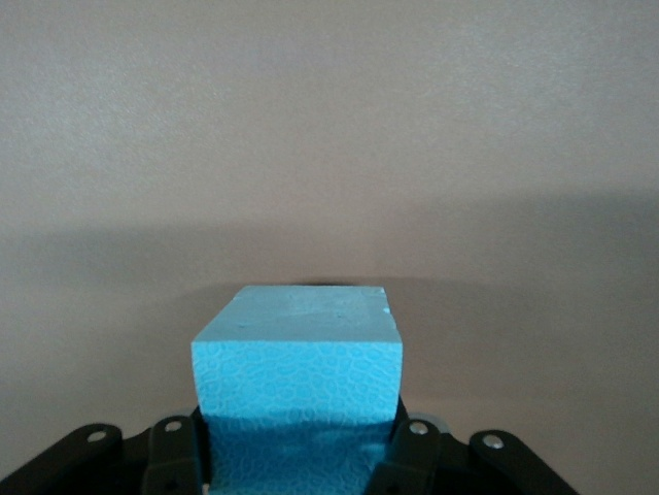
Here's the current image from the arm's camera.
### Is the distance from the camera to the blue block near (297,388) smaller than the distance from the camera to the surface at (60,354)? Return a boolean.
true

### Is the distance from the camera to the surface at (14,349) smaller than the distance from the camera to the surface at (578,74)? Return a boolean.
false

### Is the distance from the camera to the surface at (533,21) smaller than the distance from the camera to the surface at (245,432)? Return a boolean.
false

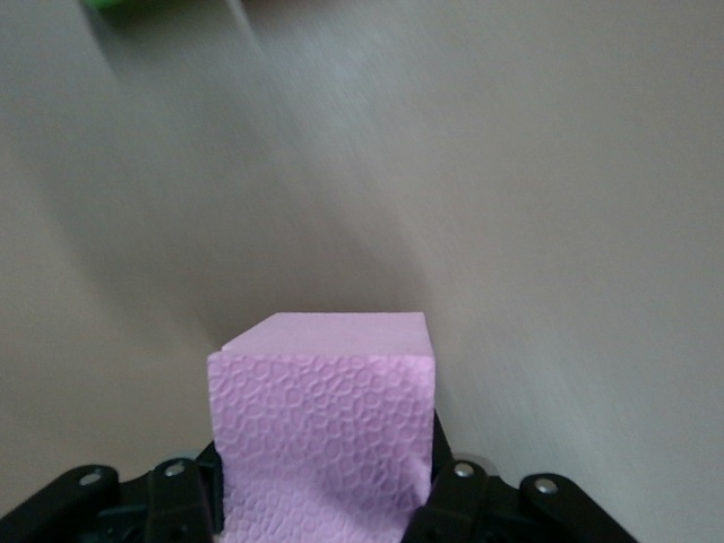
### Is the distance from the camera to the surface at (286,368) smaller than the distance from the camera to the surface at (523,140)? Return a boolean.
true

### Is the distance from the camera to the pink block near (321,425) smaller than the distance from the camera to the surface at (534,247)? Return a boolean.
true

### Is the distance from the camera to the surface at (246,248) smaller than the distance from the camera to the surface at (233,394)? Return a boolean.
false

